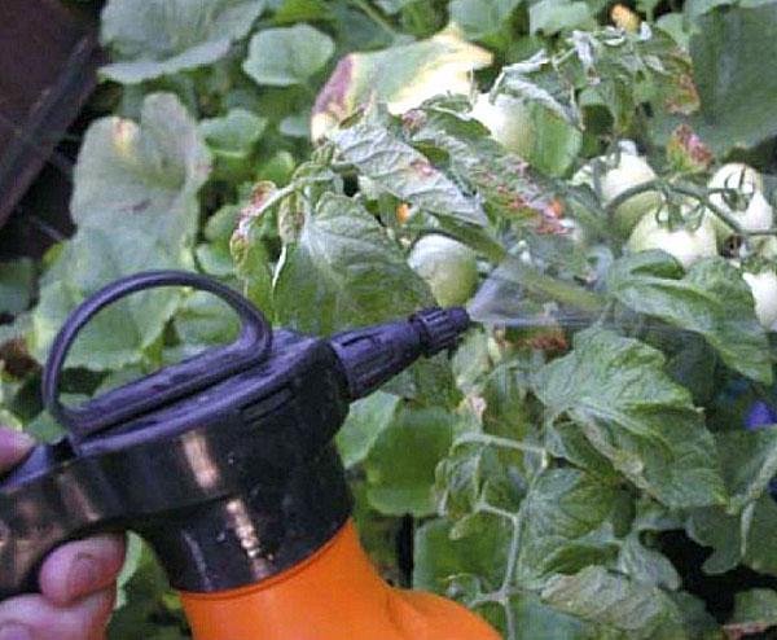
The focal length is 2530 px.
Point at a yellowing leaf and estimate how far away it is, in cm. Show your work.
Pixel: (398, 77)
Edge pixels: (315, 105), (484, 49)
Apparent size = √((484 − 315)² + (105 − 49)²) = 178 px
True size ≈ 8.9 cm
Distance = focal length × true size / apparent size = 2530 × 8.9 / 178 = 126.5 cm
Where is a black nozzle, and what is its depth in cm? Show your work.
Pixel: (395, 346)
Edge pixels: (342, 368), (468, 315)
Apparent size = √((468 − 342)² + (368 − 315)²) = 137 px
True size ≈ 4.5 cm
Distance = focal length × true size / apparent size = 2530 × 4.5 / 137 = 83.1 cm
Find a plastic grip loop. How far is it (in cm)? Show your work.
Pixel: (165, 377)
Edge pixels: (43, 398), (263, 315)
Apparent size = √((263 − 43)² + (398 − 315)²) = 235 px
True size ≈ 7.4 cm
Distance = focal length × true size / apparent size = 2530 × 7.4 / 235 = 79.7 cm
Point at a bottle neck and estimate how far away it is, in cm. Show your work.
Pixel: (254, 526)
Edge pixels: (163, 565), (345, 485)
Apparent size = √((345 − 163)² + (565 − 485)²) = 199 px
True size ≈ 6.4 cm
Distance = focal length × true size / apparent size = 2530 × 6.4 / 199 = 81.4 cm
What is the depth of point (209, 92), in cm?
165.0
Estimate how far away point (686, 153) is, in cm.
100.4
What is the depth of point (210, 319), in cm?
124.1
